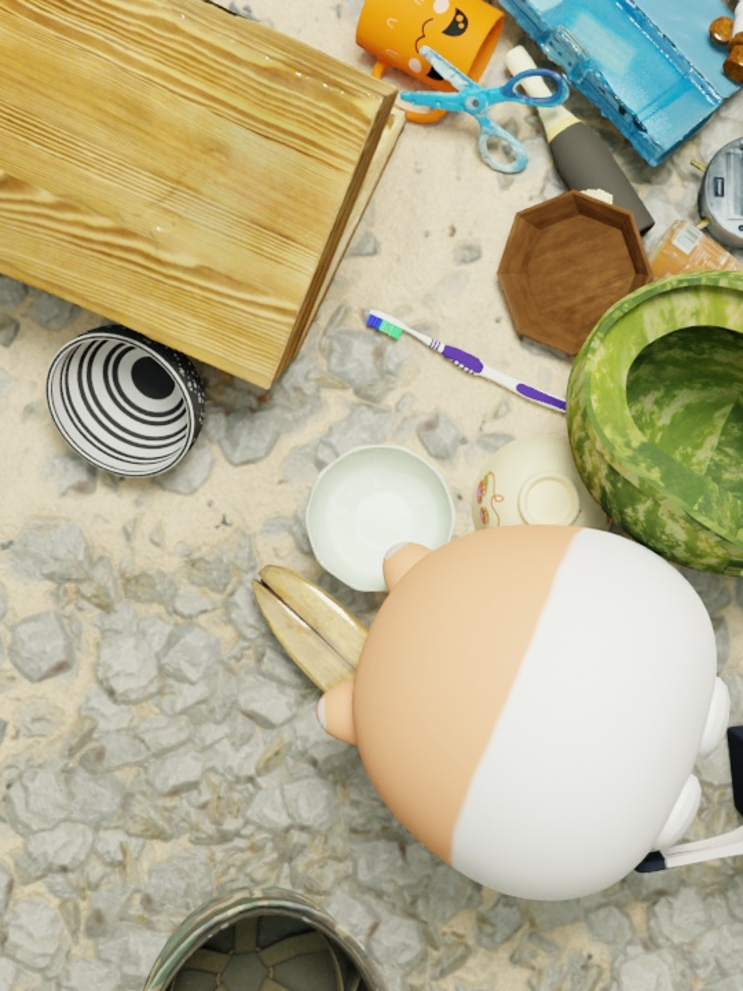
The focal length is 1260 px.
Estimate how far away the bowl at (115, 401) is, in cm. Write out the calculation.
Opposite edges: (45, 399), (205, 399)
Physical span parallel to the image plane: about 12.6 cm
Span in pixels = 205 - 45 = 160 px
Distance = focal length * physical span / span in pixels = 1260 * 12.6 / 160 = 99.2 cm
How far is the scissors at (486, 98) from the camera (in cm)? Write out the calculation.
Opposite edges: (400, 92), (526, 166)
Physical span parallel to the image plane: about 11.6 cm
Span in pixels = sqrt((526 - 400)^2 + (166 - 92)^2) = 146 px
Distance = focal length * physical span / span in pixels = 1260 * 11.6 / 146 = 100.1 cm
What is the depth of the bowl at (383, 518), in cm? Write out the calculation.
Opposite edges: (304, 518), (455, 518)
Physical span parallel to the image plane: about 12.1 cm
Span in pixels = 455 - 304 = 151 px
Distance = focal length * physical span / span in pixels = 1260 * 12.1 / 151 = 101.0 cm
